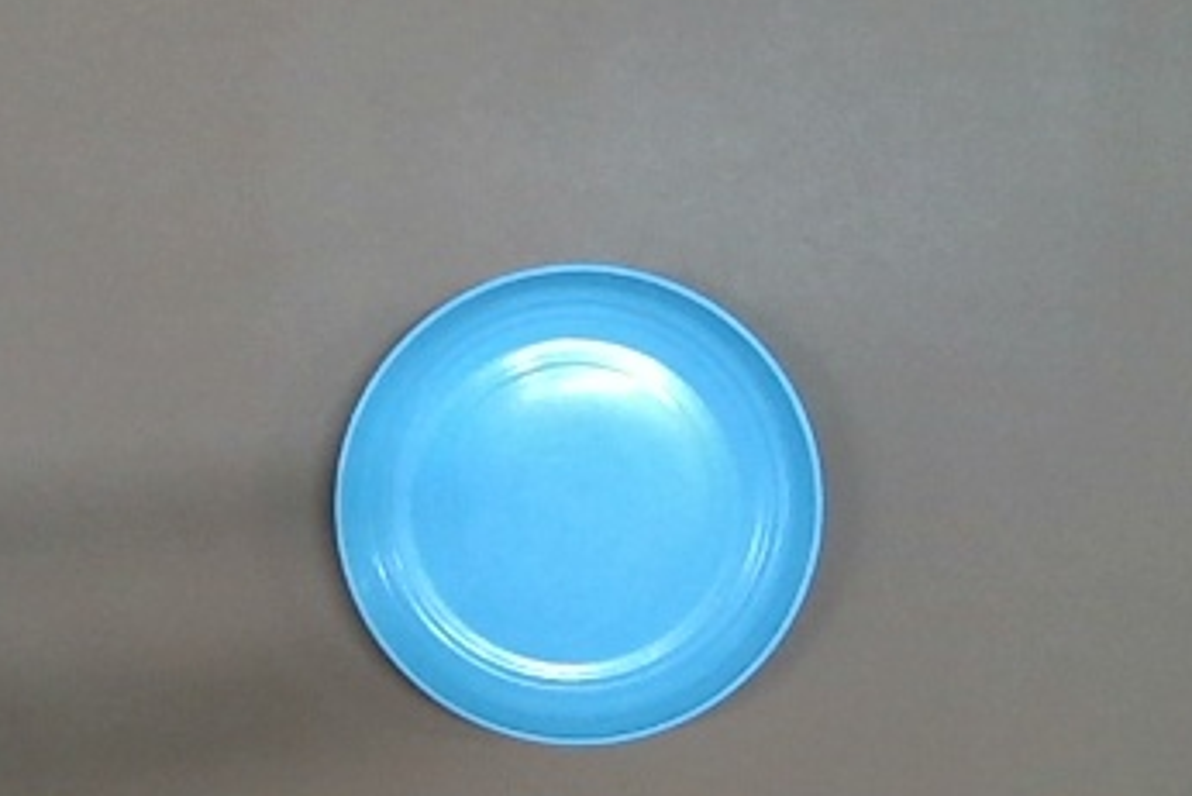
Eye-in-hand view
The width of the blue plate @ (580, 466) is 19.7 centimeters.
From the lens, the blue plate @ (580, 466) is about 55.8 centimeters away.
